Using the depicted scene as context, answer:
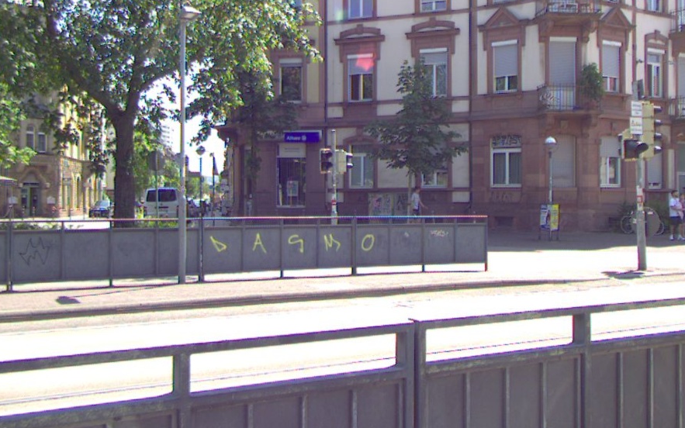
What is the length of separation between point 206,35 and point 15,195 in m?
50.3

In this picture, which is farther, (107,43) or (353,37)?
(353,37)

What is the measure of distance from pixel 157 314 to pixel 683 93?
3138cm

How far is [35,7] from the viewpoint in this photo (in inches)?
724

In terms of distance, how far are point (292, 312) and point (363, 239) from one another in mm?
4434

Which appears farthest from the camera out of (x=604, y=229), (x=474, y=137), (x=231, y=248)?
(x=474, y=137)

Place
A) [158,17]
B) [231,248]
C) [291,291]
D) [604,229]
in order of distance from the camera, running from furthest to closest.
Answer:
[604,229]
[158,17]
[231,248]
[291,291]

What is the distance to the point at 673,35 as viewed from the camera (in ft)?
109

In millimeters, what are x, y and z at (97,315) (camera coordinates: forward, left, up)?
(9107, 2933, -1162)

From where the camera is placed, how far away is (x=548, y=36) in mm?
30684

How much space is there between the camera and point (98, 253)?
11353mm

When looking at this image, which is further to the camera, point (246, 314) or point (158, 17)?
point (158, 17)

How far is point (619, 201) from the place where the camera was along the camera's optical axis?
101 feet

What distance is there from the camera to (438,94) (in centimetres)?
2892

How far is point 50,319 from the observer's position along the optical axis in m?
8.87

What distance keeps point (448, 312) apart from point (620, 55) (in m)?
25.5

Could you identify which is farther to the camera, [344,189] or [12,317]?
[344,189]

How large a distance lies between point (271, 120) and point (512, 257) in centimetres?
1590

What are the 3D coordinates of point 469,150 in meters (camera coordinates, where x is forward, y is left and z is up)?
(32.16, -5.33, 2.61)

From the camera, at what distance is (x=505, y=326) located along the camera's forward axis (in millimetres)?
8617

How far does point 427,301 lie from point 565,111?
22075 millimetres

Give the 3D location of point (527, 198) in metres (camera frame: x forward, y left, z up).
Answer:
(30.80, -7.38, 0.61)

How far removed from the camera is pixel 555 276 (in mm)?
13495
